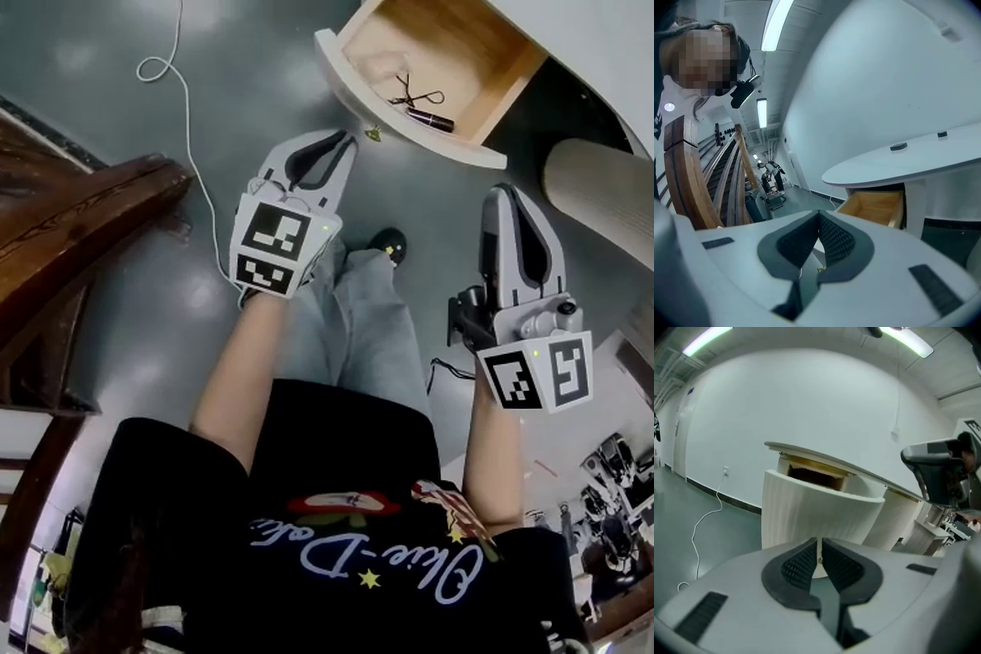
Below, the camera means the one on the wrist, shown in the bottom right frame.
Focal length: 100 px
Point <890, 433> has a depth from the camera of 79.8 centimetres.
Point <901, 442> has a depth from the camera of 81.3 centimetres.
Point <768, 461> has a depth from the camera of 90.6 centimetres.
